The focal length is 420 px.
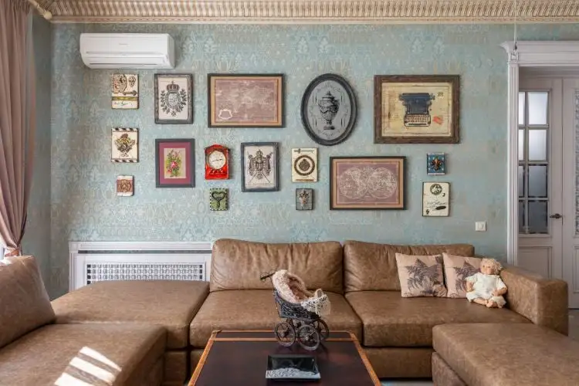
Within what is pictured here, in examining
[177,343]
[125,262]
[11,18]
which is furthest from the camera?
[125,262]

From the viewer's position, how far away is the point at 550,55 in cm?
369

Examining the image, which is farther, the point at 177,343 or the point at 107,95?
the point at 107,95

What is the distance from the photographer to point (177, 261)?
12.1 feet

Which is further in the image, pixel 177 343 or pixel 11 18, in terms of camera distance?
pixel 11 18

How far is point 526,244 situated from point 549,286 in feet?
5.65

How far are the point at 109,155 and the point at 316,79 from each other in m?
1.97

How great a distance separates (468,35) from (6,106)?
379cm

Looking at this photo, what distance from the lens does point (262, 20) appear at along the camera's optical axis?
370 cm

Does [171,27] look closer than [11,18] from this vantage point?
No

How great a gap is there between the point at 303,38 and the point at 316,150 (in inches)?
39.7

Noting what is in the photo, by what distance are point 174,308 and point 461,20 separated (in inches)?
134

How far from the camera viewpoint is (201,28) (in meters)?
3.70

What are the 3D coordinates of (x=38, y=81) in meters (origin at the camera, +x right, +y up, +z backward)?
(-2.14, 0.95, -3.53)

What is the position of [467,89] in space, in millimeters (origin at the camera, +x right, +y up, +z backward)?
(1597, 932, -3730)

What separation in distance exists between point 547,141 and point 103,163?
169 inches

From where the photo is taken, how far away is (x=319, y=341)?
83.9 inches

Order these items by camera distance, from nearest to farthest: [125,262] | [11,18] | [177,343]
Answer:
[177,343], [11,18], [125,262]

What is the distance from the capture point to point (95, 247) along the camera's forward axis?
12.1 feet

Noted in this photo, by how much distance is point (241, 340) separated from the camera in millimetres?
2213

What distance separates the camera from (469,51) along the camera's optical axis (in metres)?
3.73

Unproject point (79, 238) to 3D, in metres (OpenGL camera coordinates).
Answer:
(-1.87, -0.41, -3.71)

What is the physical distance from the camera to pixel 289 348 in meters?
2.10
